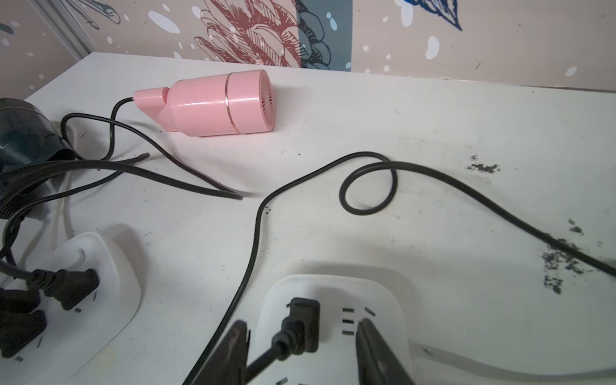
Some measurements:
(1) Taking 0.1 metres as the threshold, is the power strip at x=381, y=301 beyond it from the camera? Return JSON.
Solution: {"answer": true}
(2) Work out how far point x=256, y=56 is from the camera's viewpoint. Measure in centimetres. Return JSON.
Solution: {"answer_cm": 44.5}
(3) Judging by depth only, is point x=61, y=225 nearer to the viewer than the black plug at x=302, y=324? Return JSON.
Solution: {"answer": false}
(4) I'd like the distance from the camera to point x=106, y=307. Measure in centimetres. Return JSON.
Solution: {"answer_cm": 18.7}
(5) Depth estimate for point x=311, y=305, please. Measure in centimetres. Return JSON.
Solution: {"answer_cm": 14.7}
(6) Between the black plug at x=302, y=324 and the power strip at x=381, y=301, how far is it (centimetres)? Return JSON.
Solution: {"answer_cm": 6.2}
